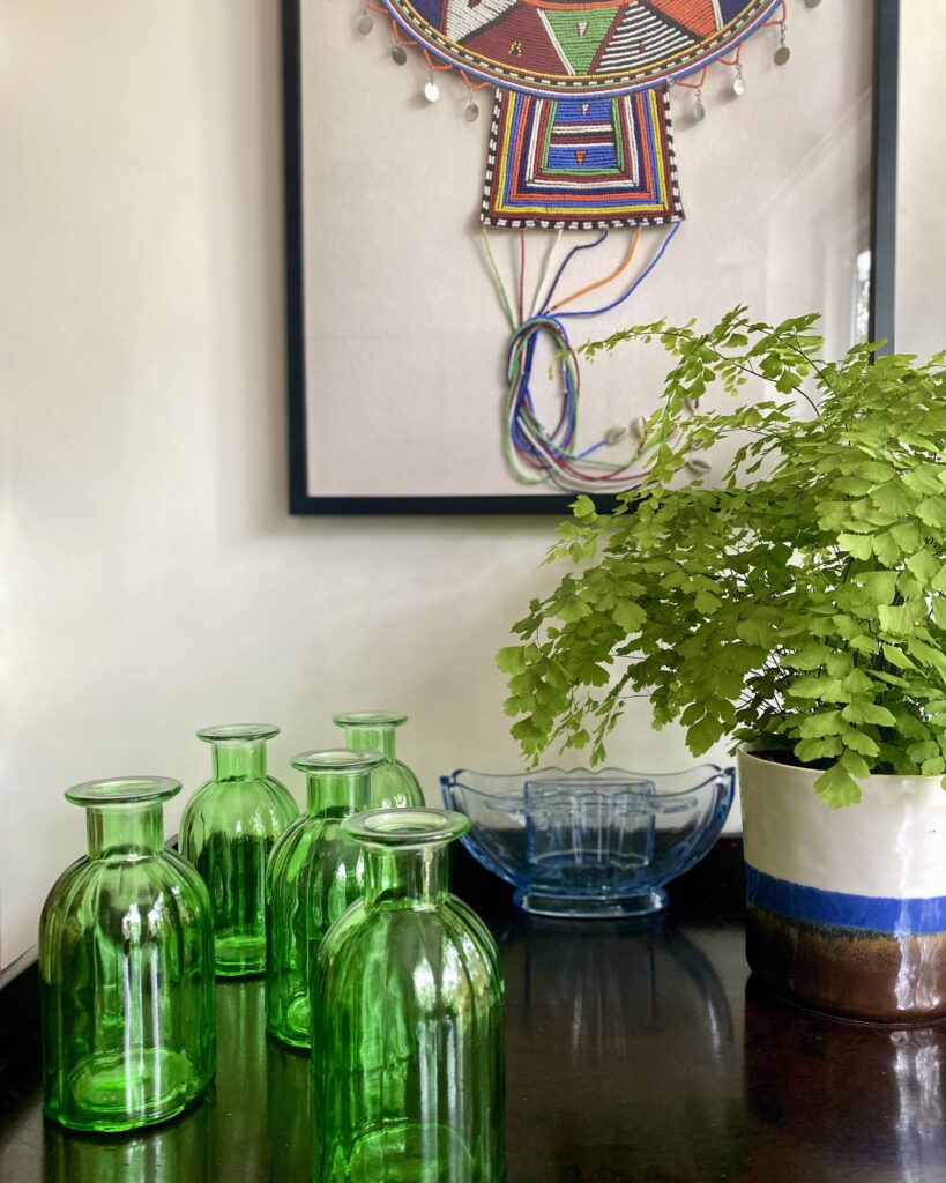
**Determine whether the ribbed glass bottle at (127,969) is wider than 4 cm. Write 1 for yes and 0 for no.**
1

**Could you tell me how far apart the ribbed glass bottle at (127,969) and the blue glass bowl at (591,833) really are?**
about 31.1 cm

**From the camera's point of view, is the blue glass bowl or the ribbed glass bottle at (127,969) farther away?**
the blue glass bowl

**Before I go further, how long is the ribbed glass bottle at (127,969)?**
about 15.5 cm

